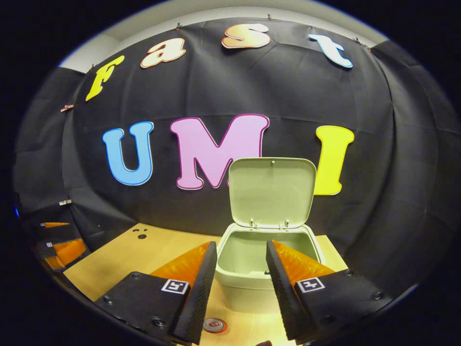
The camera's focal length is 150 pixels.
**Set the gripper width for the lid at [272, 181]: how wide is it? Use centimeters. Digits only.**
19.2

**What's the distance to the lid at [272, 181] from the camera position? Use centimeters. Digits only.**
32.7

